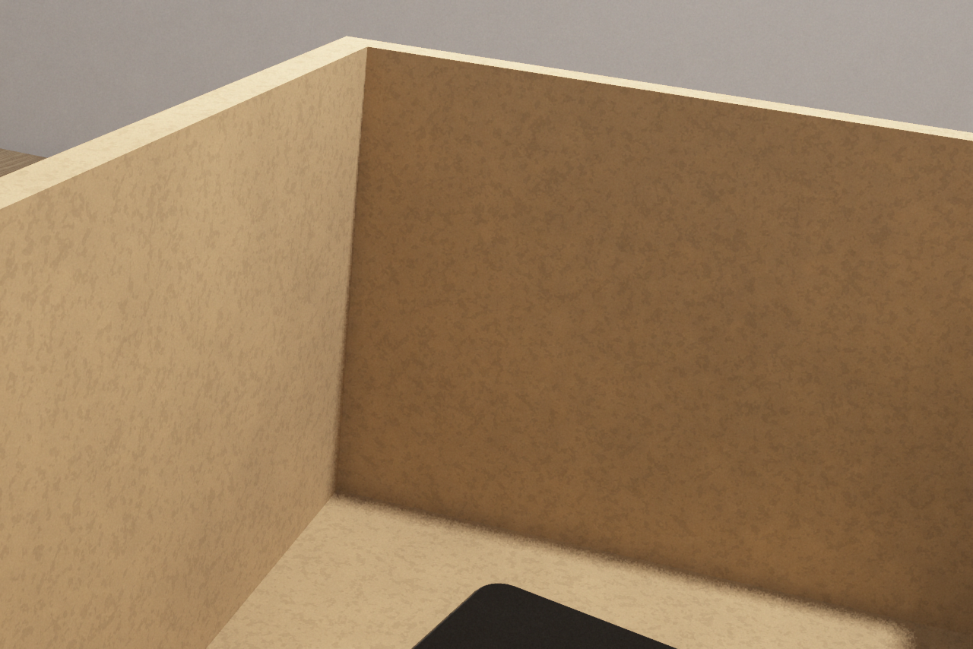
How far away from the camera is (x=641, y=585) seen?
0.482m

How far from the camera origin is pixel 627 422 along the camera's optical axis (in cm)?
48.1

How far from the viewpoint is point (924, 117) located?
319.5 centimetres

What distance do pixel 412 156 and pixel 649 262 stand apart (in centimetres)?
8.7

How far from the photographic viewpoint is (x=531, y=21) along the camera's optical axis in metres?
3.405

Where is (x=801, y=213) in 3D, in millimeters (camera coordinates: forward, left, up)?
(441, -100, 35)

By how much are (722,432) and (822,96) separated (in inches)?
115.00

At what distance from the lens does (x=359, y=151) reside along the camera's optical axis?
0.473m

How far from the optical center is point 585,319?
0.472m

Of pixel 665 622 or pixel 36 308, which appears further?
pixel 665 622

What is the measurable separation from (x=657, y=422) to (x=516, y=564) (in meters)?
0.070

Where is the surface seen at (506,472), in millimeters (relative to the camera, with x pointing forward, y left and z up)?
(500, -7, -53)

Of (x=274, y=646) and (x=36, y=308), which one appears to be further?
(x=274, y=646)

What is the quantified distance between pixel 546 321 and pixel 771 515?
0.336ft

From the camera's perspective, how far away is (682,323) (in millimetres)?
464

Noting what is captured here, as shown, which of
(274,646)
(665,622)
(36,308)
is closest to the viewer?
(36,308)

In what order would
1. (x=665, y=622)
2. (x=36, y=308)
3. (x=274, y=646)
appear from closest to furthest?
(x=36, y=308), (x=274, y=646), (x=665, y=622)

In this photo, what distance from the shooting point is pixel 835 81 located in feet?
10.598

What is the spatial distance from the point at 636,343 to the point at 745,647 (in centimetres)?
10.6

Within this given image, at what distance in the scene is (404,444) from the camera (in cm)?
50.8

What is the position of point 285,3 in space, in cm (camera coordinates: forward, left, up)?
(358.9, 51.9, 82.9)

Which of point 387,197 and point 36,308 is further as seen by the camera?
point 387,197

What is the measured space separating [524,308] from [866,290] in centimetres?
11.3
